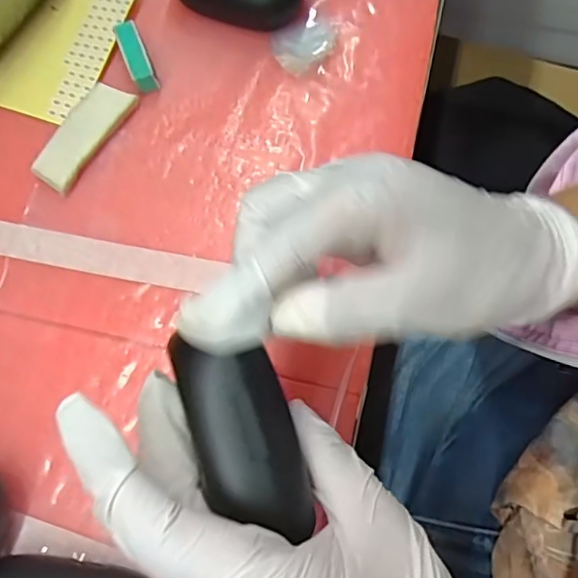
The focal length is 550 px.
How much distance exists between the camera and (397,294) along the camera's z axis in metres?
0.173

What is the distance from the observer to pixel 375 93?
0.328 metres

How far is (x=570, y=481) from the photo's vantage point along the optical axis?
24.7cm

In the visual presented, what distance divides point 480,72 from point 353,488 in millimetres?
544

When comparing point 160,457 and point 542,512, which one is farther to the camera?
point 542,512

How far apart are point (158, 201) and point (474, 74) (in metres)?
0.442

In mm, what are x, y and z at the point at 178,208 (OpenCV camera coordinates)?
(-62, -45, 306)

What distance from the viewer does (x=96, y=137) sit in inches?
12.26

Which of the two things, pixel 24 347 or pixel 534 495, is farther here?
pixel 24 347

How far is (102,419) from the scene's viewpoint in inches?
6.14

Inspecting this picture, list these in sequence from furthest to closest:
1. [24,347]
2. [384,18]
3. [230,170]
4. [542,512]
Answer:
[384,18] > [230,170] > [24,347] > [542,512]

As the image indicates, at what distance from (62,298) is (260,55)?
18.5 cm

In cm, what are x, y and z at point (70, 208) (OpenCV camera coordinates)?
(-12.2, -4.5, 30.4)

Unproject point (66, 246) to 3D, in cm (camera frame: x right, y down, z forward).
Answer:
(-12.2, -2.3, 29.9)

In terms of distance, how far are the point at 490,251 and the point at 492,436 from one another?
0.203 m

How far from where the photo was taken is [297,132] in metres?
0.320

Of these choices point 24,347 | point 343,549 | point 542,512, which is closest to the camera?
point 343,549

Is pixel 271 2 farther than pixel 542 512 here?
Yes

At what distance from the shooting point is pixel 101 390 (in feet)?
0.910

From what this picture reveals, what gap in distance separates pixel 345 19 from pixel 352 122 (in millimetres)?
77

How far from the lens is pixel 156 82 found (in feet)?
1.056

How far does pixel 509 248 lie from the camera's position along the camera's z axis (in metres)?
0.184

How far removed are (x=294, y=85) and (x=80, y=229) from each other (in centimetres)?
15.2
